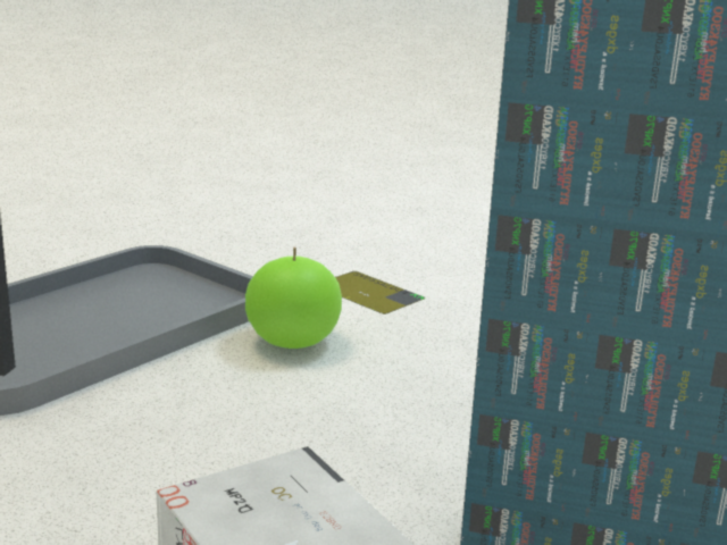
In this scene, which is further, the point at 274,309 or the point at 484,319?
the point at 274,309

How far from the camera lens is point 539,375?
0.472 m

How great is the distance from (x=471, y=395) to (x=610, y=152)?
0.987 feet

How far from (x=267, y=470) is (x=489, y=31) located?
2.149 metres

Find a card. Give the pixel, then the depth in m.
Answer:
(375, 293), 0.859 m

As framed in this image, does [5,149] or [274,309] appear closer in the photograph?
[274,309]

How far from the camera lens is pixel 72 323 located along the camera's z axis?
77.3 centimetres

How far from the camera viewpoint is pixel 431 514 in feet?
1.836

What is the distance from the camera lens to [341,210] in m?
1.078

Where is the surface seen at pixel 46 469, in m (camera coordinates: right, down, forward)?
(-0.187, 0.116, 0.587)

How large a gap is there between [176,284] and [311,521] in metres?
0.410

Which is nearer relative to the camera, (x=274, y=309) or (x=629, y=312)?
(x=629, y=312)

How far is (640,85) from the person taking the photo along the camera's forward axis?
1.363 feet

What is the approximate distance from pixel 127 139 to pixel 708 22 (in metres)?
1.043

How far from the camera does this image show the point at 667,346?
0.450m

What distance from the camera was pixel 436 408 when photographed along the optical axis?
675mm

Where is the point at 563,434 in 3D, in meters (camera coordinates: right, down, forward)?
(0.097, 0.078, 0.479)

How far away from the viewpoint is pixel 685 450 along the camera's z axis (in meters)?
0.465
